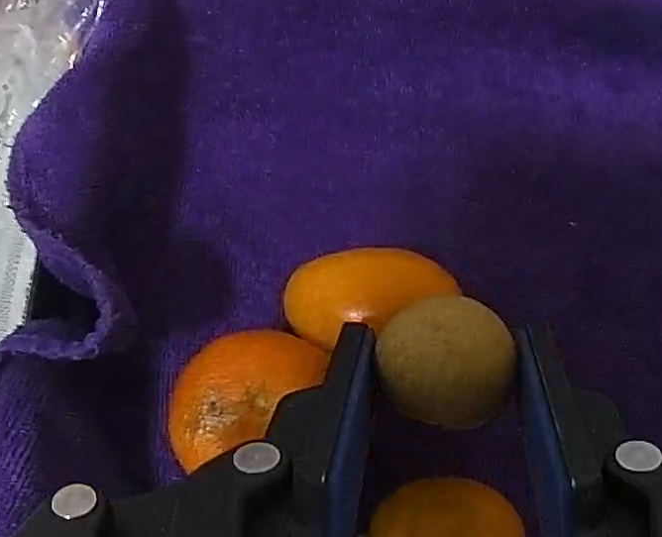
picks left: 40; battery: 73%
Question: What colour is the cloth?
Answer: The cloth is purple.

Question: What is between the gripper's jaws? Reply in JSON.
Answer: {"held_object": "round brown fruit"}

Question: So how far away from us is the brown-green kiwi at <445, 362> in this picture?
Answer: 0.109 m

Question: how far between the purple towel at <454, 134> and the brown-green kiwi at <445, 362>
Answer: 0.097 m

Question: what depth is the purple towel at <454, 134> at
Answer: 0.184 m

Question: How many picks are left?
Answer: 40 picks

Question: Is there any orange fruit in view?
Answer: Yes, there are orange fruits in view.

